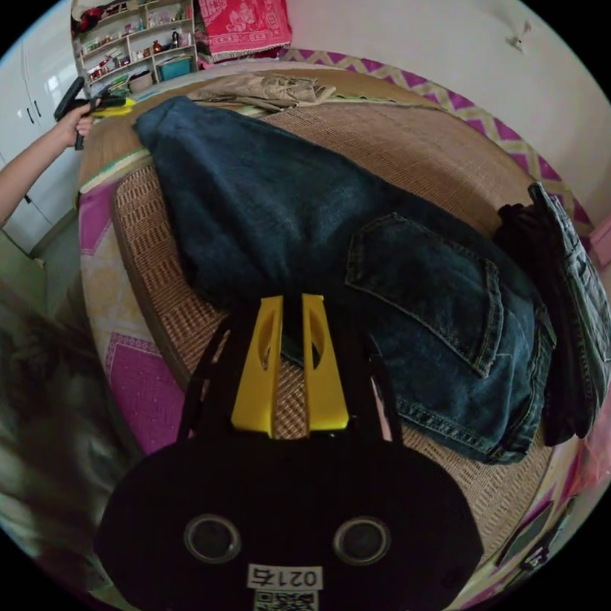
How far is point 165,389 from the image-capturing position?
0.179 metres

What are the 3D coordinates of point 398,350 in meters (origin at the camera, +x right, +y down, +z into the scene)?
(0.082, 0.040, 0.176)

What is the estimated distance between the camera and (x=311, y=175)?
31.4 cm

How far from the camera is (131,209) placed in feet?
0.855

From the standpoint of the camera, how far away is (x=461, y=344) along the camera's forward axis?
0.162 m

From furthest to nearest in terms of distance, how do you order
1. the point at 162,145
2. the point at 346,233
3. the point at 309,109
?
the point at 309,109, the point at 162,145, the point at 346,233

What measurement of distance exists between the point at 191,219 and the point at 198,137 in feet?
0.940

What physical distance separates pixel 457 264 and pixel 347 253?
5.20 inches

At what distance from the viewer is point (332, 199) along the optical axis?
0.956ft

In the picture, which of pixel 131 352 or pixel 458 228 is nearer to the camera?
pixel 131 352

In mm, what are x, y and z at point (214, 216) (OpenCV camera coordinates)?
(-119, -117, 246)

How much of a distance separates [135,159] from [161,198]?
9.83 inches

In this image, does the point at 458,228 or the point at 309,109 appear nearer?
the point at 458,228

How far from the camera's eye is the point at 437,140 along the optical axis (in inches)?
21.50

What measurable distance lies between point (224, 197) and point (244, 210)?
42 mm

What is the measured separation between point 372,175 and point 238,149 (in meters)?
0.264

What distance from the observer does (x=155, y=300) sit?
210 mm

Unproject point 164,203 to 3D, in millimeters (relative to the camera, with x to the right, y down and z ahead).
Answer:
(-228, -165, 270)

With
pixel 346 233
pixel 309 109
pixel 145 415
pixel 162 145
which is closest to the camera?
pixel 145 415

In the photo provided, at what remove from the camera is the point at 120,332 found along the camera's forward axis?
0.193 metres

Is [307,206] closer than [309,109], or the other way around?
[307,206]

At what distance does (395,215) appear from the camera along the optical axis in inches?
11.25

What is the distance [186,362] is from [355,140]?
575mm
